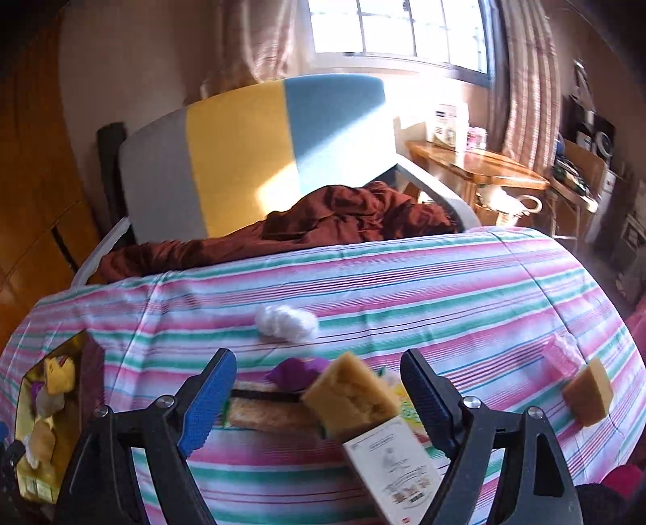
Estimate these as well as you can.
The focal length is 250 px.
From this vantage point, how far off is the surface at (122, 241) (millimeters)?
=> 821 millimeters.
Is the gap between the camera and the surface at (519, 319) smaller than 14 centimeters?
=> No.
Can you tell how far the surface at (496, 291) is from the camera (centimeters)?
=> 31.5 centimeters.
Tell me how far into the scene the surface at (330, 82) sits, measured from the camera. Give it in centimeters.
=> 68.5 centimeters.
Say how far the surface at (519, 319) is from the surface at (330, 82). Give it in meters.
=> 0.914 meters.
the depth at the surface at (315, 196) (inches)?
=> 22.0 inches.
